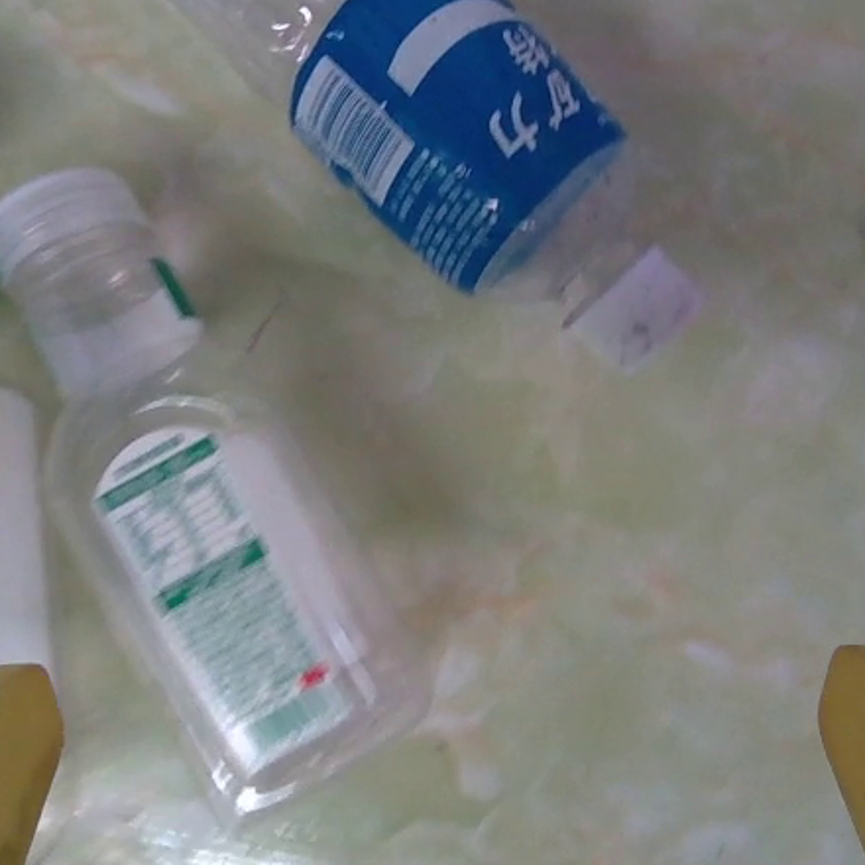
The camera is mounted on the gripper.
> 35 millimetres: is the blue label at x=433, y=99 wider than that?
Yes.
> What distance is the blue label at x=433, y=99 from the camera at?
17.5 centimetres.
